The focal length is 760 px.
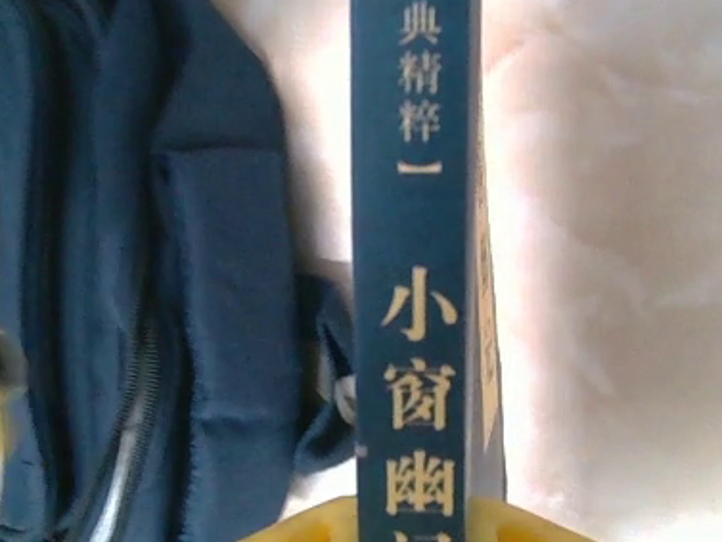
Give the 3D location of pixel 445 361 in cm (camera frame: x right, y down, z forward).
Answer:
(0.7, 0.7, 6.1)

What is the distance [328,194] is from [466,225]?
0.205 metres

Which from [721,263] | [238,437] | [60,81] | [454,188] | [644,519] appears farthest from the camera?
[60,81]

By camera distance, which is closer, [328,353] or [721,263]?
[721,263]

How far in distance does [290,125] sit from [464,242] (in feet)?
0.726

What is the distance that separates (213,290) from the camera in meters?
0.243

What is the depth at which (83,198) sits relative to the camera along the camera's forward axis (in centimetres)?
28.6

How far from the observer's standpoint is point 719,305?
0.168m

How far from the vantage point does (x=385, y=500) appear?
0.063 meters

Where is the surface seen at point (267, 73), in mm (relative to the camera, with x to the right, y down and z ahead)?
(-34, -72, 277)

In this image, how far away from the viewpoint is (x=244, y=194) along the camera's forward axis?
0.253 m

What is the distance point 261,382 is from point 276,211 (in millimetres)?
57

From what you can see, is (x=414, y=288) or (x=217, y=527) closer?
(x=414, y=288)

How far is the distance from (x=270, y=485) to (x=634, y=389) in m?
0.131

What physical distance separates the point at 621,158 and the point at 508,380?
2.87 inches

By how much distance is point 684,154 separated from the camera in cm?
16.9

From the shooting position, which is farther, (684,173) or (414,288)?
(684,173)

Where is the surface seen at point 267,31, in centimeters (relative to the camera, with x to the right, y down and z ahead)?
(-3.4, -8.7, 27.4)

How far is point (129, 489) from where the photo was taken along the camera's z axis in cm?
26.3

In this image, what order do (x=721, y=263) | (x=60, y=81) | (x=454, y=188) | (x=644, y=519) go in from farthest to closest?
(x=60, y=81)
(x=644, y=519)
(x=721, y=263)
(x=454, y=188)

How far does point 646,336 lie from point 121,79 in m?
0.184

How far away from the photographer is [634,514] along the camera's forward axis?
193 millimetres

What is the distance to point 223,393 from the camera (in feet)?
0.796
